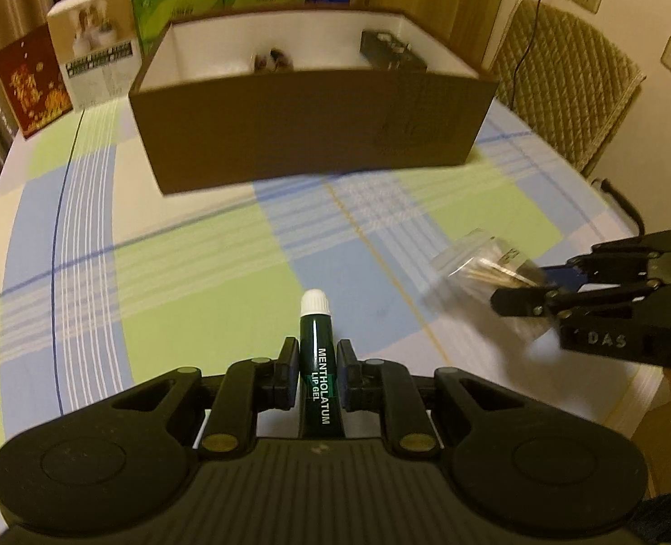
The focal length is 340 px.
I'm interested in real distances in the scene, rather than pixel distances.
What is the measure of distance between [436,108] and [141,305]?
317mm

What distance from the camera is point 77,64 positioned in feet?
1.025

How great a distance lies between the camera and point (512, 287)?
0.641ft

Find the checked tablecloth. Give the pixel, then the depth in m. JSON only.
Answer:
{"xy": [182, 272], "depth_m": 0.259}

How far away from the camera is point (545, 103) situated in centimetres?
71.9

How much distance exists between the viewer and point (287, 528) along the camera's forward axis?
0.135 ft

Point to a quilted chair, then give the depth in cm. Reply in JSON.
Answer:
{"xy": [562, 82], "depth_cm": 64.2}

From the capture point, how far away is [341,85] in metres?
0.246

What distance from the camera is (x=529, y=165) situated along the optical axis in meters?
0.397

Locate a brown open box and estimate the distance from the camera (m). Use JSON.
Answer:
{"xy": [308, 126], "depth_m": 0.278}

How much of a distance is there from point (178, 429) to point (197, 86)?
238 mm

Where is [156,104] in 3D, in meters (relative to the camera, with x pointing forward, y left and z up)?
(0.213, 0.139, 0.131)

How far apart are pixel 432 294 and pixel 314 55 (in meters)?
0.394

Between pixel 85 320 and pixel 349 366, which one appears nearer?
pixel 349 366

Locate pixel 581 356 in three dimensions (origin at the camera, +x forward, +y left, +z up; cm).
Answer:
(24.6, -23.0, -7.9)

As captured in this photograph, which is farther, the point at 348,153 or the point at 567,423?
the point at 348,153

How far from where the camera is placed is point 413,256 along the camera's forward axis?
0.292 meters

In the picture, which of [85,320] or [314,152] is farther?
[314,152]

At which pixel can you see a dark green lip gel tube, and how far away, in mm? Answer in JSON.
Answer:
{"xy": [316, 339], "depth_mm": 140}

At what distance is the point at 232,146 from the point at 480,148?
1.043 ft

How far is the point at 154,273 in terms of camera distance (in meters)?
0.255
